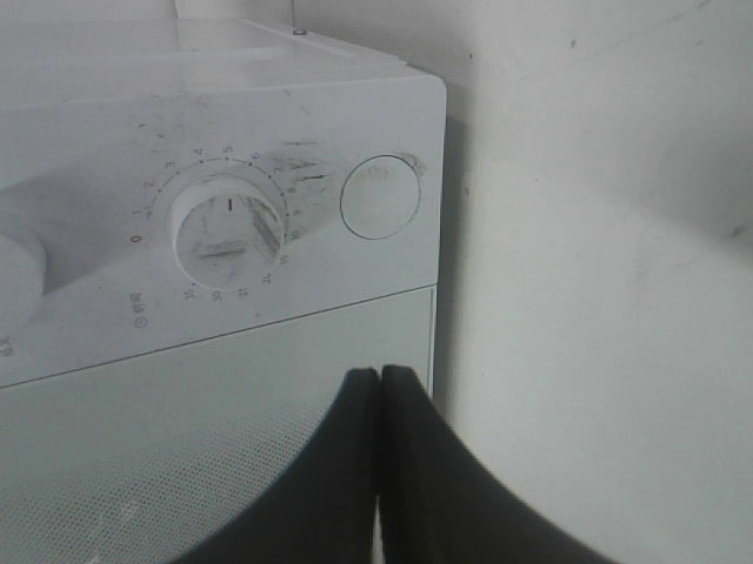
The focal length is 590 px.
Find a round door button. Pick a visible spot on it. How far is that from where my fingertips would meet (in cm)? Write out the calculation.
Where the fingertips would meet: pixel (376, 412), depth ≈ 12.0 cm
Round door button: pixel (380, 200), depth ≈ 23.6 cm
Ahead = object depth − fingertip depth = 23.6 − 12.0 = 11.6 cm
Right of the fingertips ≈ 0.2 cm
Down from the fingertips ≈ -5.5 cm
Distance = √(ahead² + right² + down²) = √(11.6² + 0.2² + (-5.5)²) = 12.8 cm
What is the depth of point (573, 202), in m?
0.206
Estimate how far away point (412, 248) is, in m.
0.252
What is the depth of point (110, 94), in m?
0.185
